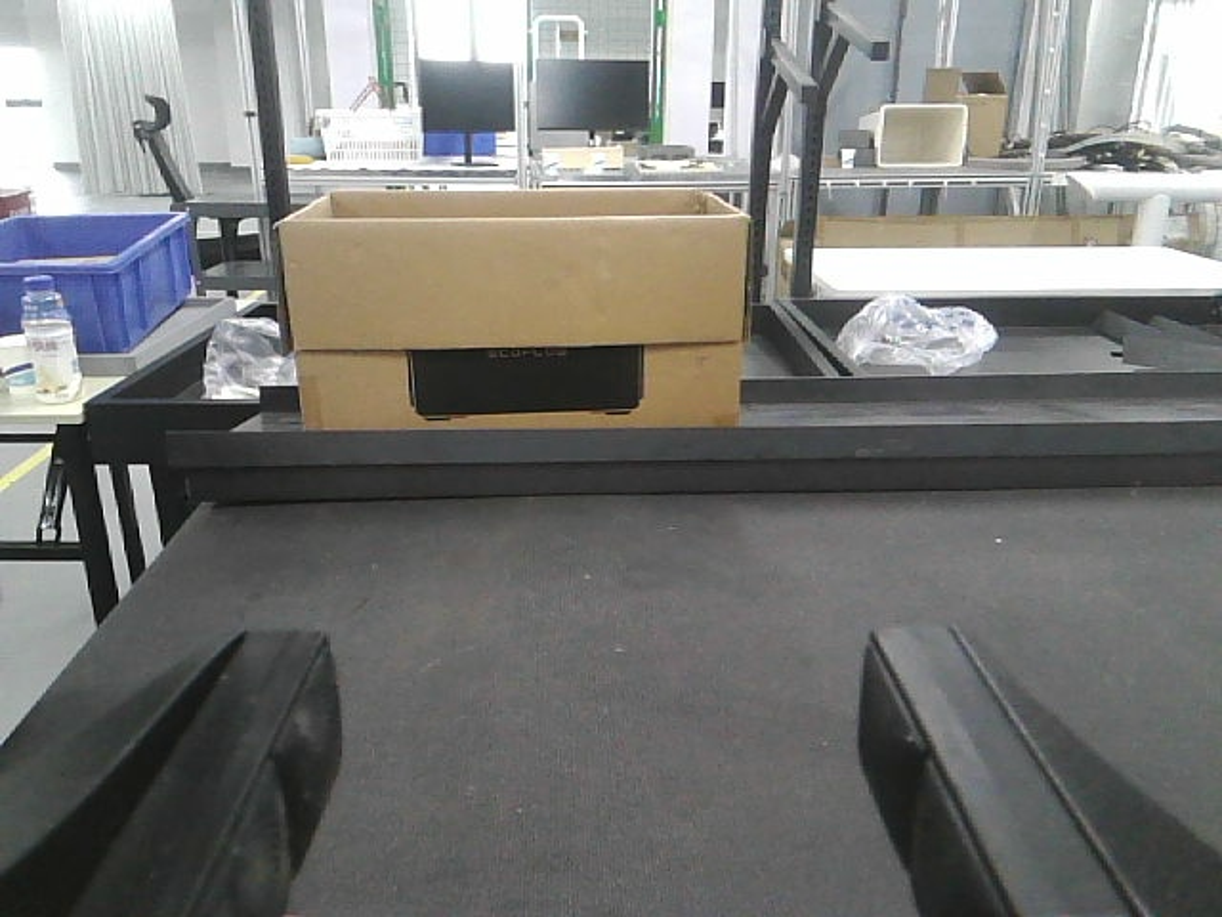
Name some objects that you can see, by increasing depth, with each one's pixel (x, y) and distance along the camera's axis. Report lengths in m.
- brown cardboard box: [554, 306], 0.921 m
- clear plastic bottle: [48, 329], 1.311 m
- clear plastic bag: [243, 356], 1.437 m
- blue plastic crate: [119, 276], 1.462 m
- clear plastic bag: [892, 329], 1.699 m

